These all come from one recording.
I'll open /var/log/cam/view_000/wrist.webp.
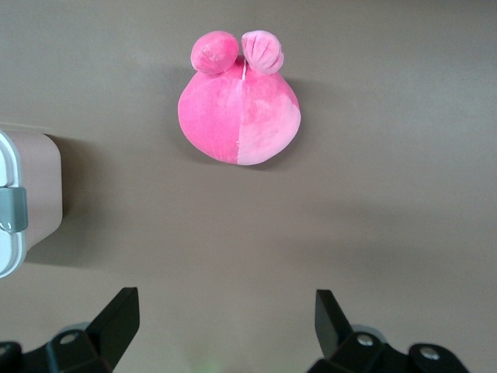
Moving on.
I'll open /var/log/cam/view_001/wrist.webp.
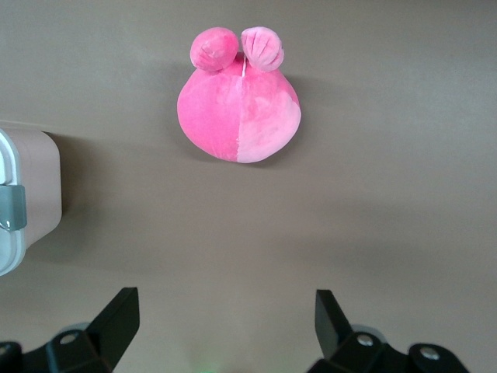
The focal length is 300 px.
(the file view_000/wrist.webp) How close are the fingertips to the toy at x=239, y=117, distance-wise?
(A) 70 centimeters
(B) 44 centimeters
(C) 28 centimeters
C
